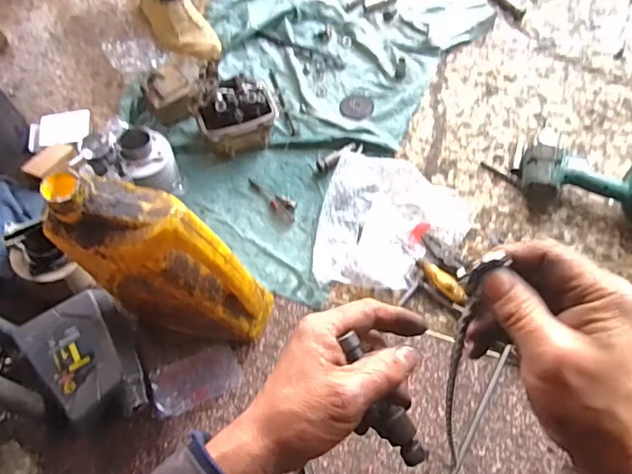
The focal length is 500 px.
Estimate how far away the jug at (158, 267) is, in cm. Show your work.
Edges: (62, 170), (253, 342)
Actual size ~ 33.5 cm
Size in pixels = sqrt((253 - 62)**2 + (342 - 170)**2) = 257 px
Depth = focal length * actual size / size in pixels = 500 * 33.5 / 257 = 65.2 cm
